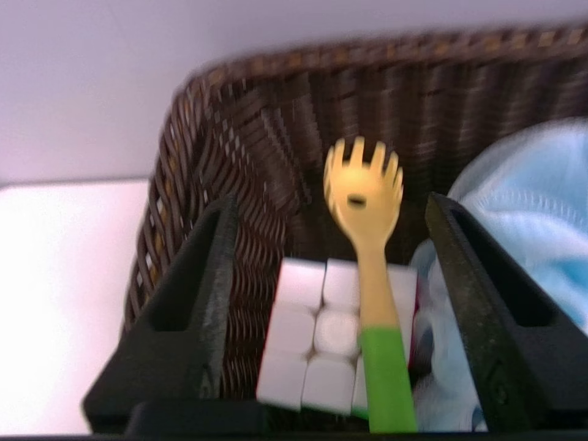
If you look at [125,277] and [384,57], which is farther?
[125,277]

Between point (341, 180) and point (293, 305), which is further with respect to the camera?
point (341, 180)

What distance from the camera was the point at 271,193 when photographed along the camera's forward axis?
21.7 cm

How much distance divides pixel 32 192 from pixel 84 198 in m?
0.049

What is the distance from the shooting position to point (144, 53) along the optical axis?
7.27 inches

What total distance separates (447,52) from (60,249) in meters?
0.273

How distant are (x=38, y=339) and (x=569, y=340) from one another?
0.287 metres

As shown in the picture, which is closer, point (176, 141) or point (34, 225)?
point (176, 141)

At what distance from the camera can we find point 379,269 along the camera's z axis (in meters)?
0.159

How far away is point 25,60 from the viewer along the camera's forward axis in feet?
0.635

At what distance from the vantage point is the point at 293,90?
6.91 inches

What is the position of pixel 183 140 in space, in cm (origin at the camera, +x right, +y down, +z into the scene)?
(-4.5, -3.3, 16.2)

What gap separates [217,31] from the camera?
0.557ft

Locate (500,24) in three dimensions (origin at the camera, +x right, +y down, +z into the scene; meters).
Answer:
(0.084, -0.079, 0.157)

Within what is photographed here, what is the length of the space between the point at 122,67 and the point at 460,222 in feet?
0.565

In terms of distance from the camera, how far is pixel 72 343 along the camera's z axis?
24.9 cm

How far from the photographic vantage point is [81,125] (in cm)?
23.9
